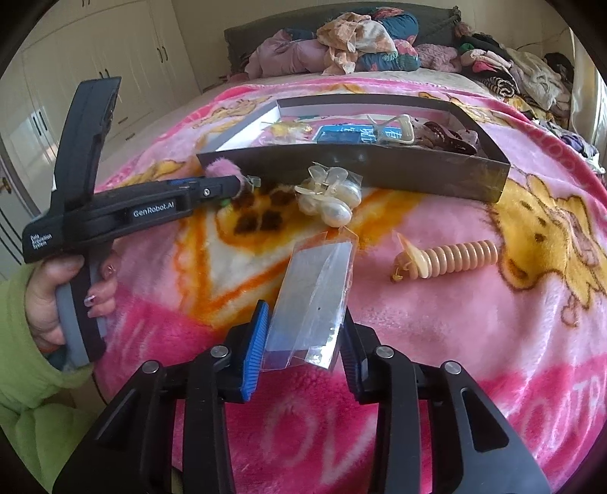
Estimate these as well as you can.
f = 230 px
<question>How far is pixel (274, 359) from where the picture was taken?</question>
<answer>about 0.097 m</answer>
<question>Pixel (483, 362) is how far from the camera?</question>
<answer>about 0.082 m</answer>
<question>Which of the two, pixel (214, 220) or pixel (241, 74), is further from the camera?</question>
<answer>pixel (241, 74)</answer>
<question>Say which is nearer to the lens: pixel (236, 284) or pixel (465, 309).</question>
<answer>pixel (465, 309)</answer>
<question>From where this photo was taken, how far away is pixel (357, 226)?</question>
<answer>about 0.166 m</answer>
